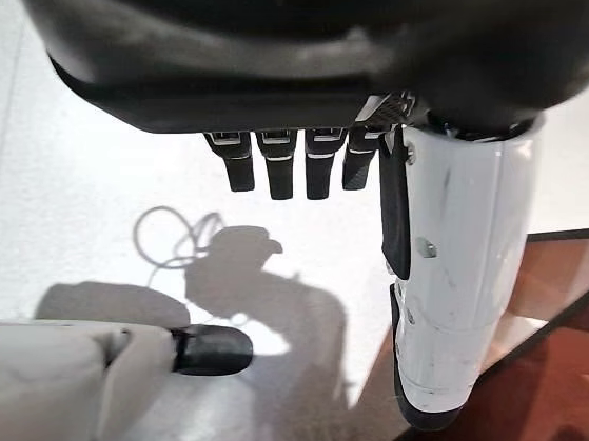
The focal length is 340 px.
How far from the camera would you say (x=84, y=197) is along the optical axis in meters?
0.438

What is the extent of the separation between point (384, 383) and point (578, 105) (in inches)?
26.28

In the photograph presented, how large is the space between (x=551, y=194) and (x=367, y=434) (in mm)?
511

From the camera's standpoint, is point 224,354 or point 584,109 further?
point 584,109

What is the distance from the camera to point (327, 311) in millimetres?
480

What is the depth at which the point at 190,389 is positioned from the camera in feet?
1.364

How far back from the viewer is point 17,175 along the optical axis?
1.390 feet

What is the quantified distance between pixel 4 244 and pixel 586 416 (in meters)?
0.704

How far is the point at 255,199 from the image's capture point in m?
0.495

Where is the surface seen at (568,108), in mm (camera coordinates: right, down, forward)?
(539, -220, 663)

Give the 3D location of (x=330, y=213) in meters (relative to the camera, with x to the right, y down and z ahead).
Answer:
(0.054, -0.011, 0.516)

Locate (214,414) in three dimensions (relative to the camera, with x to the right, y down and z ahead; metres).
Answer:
(-0.097, 0.235, 0.416)

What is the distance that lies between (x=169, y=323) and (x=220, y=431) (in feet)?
0.470

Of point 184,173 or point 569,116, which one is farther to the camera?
point 569,116

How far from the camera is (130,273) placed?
0.430 m

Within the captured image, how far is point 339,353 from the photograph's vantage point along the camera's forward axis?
471 mm

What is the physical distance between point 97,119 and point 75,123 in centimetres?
2.7

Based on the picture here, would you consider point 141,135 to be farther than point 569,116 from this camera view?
No

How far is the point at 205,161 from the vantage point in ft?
1.614

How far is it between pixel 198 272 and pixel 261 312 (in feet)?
0.327

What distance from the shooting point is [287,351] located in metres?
0.454
